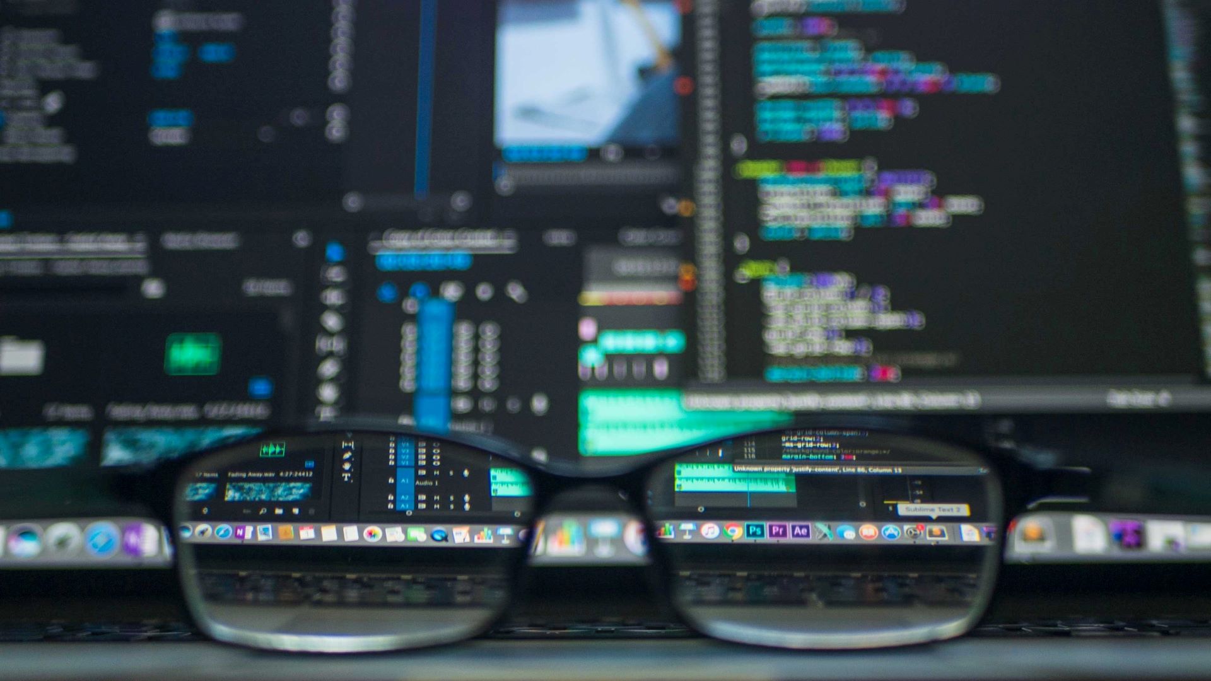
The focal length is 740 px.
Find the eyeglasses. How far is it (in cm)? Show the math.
Location: (484, 514)
Edge pixels: (127, 492), (1050, 492)
Span in the image = 1050 - 127 = 923 px
Real span ≈ 14.0 cm
Depth = focal length · real span / span in the image = 740 · 14.0 / 923 = 11.2 cm
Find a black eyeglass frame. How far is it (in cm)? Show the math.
Location: (632, 491)
Edge pixels: (123, 498), (1083, 491)
Span in the image = √((1083 - 123)² + (498 - 491)²) = 960 px
Real span ≈ 14.3 cm
Depth = focal length · real span / span in the image = 740 · 14.3 / 960 = 11.0 cm
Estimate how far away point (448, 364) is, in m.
0.150
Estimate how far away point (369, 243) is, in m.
0.156
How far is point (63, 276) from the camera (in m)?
0.155
